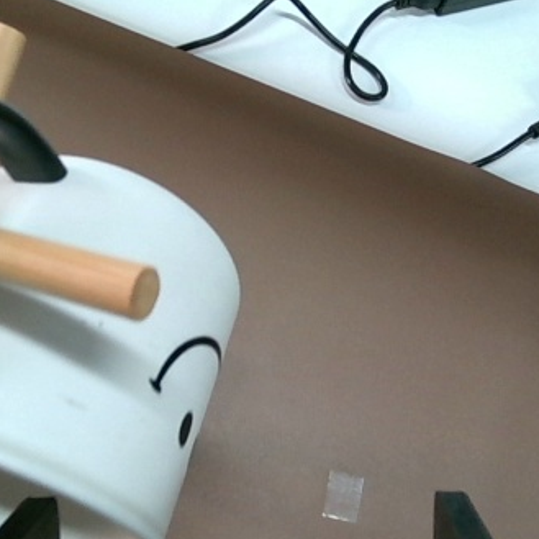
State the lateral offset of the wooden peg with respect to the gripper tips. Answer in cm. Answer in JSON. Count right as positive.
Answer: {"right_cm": -3.4}
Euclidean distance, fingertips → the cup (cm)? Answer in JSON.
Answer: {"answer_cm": 6.7}
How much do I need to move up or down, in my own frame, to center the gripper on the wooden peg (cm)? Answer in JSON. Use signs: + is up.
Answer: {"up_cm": 6.8}
